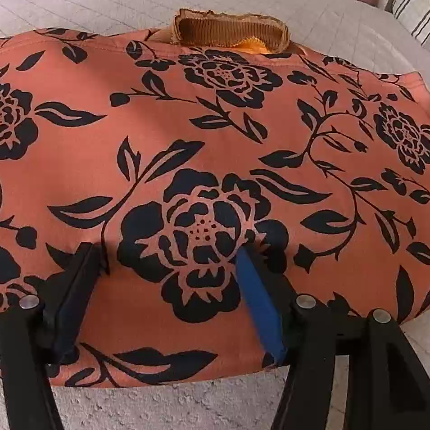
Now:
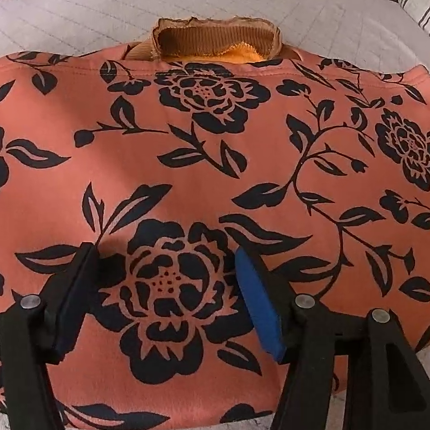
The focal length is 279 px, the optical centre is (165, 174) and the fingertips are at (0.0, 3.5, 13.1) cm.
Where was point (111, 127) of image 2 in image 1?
[144, 93]
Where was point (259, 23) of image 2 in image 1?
[269, 21]
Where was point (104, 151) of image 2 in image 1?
[140, 111]
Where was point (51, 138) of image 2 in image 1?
[83, 100]
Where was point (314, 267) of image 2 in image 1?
[335, 221]
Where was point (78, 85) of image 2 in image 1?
[107, 59]
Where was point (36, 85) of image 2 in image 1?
[67, 55]
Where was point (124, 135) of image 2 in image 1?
[157, 100]
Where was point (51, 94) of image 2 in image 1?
[82, 64]
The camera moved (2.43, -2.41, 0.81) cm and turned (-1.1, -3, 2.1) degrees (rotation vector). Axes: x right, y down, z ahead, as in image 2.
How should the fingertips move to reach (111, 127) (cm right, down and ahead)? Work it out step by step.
In image 1: (144, 93)
Lens distortion: small
Without the rotation = (144, 93) rotated by (1.1, 3, -2.1) degrees = (156, 88)
Disparity in x = 156 - 111 = 45 px
Pixels from centre = 156 - 165 = -9 px
Depth = (focal length × move right - pixels from centre × move ahead) / disparity = (279 × 2.43 - (-9) × 0.81) / 45 = (677.97 - (-7.29)) / 45 = 685.26 / 45 = 15.2 cm
Right of the camera ≈ -3.0 cm
Down from the camera ≈ -2.7 cm
Offset = (right, down, depth) - fingertips = (-3.0, -2.7, 15.2) - (0.0, 3.5, 13.1) = (-3.0, -6.2, 2.1) cm
Is that point where the fingertips would close? no
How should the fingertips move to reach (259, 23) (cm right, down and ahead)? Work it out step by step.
In image 1: (269, 21)
Lens distortion: too large to triangulate
Depth by eye ≈ 21.7 cm
Right of the camera ≈ 8.6 cm
Down from the camera ≈ -13.8 cm
Offset = (right, down, depth) - fingertips = (8.6, -13.8, 21.7) - (0.0, 3.5, 13.1) = (8.6, -17.3, 8.6) cm
Is that point where the fingertips would close? no
